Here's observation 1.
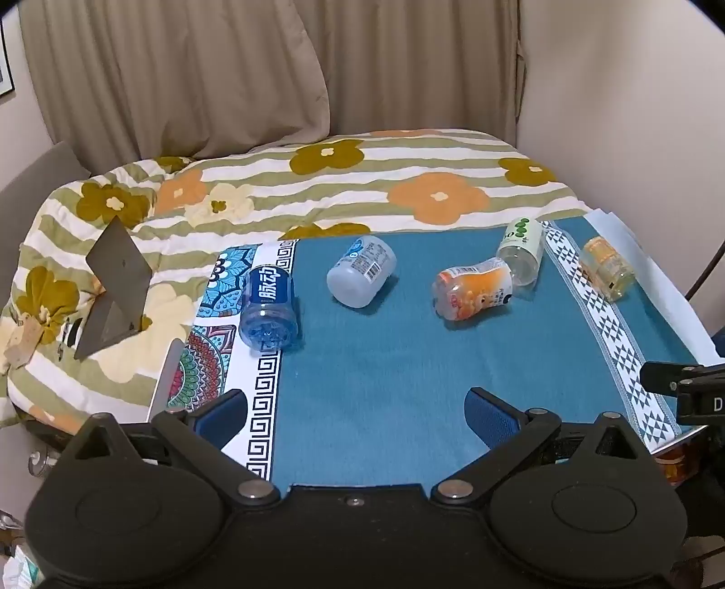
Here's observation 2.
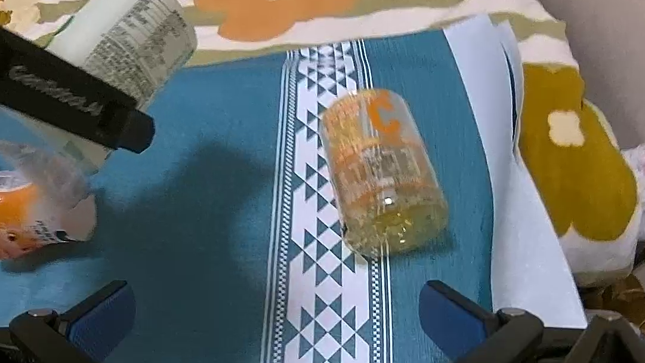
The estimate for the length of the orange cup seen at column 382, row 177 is 9.6 cm.
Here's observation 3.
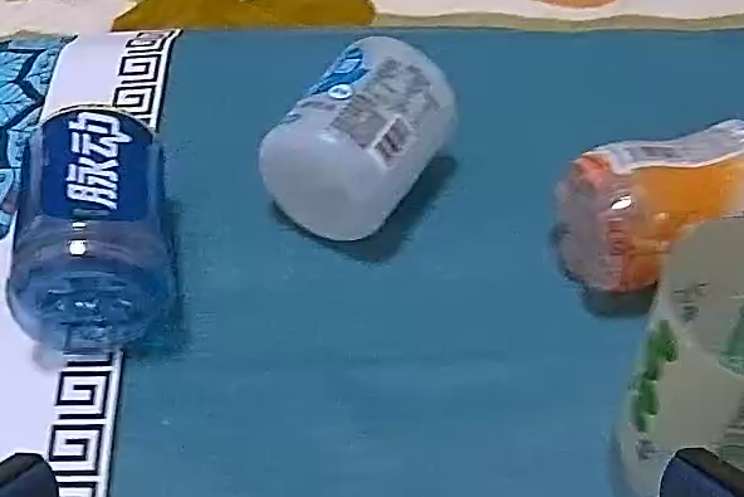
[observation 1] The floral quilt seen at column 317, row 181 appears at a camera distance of 100.8 cm.
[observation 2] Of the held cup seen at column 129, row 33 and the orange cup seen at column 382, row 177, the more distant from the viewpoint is the orange cup.
